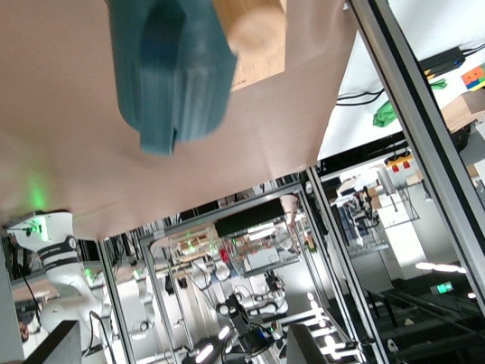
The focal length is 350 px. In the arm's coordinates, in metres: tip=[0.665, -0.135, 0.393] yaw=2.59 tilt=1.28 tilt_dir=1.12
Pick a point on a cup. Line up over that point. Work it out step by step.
Cup: at (172, 66)
Where the gripper would land: above the picture
Gap right in the picture ≈ 0.036 m
Gap up in the picture ≈ 0.020 m (measured parallel to the ground, though from here the point appears below the landing spot)
Picture right, in the arm's axes = (cos(yaw), sin(yaw)) = (cos(2.59), sin(2.59)) = (-0.852, 0.524)
Picture up, in the arm's axes = (-sin(yaw), cos(yaw)) = (-0.524, -0.852)
Move = gap right × picture right + gap up × picture up = 0.036 × (-0.852, 0.524) + 0.020 × (-0.524, -0.852) = (-0.041, 0.002) m
New position = tip + move = (0.665, -0.135) + (-0.041, 0.002) = (0.624, -0.133) m
Length of the move = √((-0.041)² + 0.002²) = 0.041 m
Lined up before moving (within 0.02 m)? 0.041 ≥ 0.02, so no
